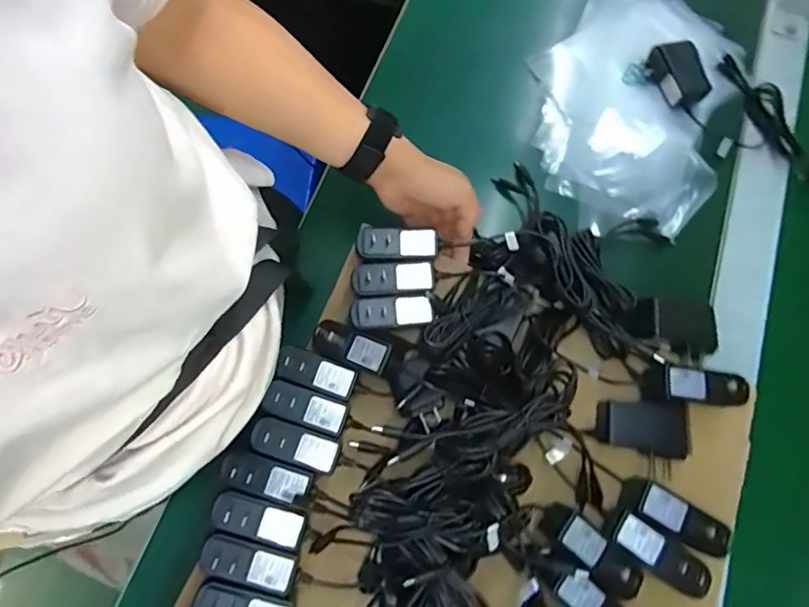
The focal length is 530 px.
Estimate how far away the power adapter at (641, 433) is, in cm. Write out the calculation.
Edges: (594, 428), (689, 433)
Actual span ≈ 8.2 cm
Span in the image = √((689 − 594)² + (433 − 428)²) = 95 px
Depth = focal length × actual span ÷ span in the image = 530 × 8.2 ÷ 95 = 45.7 cm
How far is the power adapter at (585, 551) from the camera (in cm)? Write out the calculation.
Edges: (543, 511), (638, 591)
Actual span ≈ 9.6 cm
Span in the image = √((638 − 543)² + (591 − 511)²) = 124 px
Depth = focal length × actual span ÷ span in the image = 530 × 9.6 ÷ 124 = 41.0 cm
